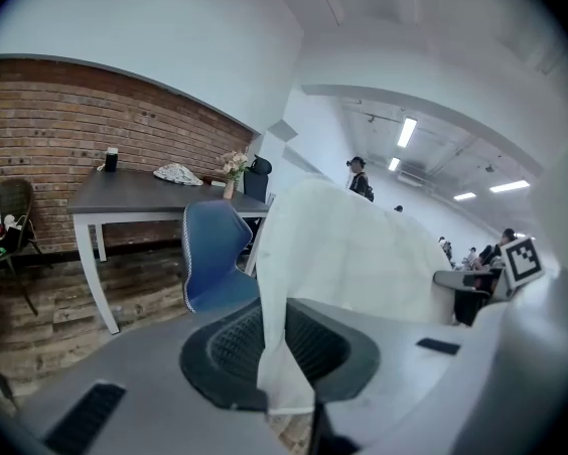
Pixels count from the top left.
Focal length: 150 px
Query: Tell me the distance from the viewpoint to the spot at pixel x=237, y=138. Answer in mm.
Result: 1492 mm.
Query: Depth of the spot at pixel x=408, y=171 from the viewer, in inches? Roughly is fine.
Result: 174 in.
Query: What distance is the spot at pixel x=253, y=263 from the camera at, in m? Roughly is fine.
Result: 1.35 m.
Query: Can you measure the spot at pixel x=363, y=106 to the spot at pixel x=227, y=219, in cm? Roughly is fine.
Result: 370 cm.
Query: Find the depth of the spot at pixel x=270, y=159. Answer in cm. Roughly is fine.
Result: 179 cm.
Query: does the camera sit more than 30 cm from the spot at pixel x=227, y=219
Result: Yes.
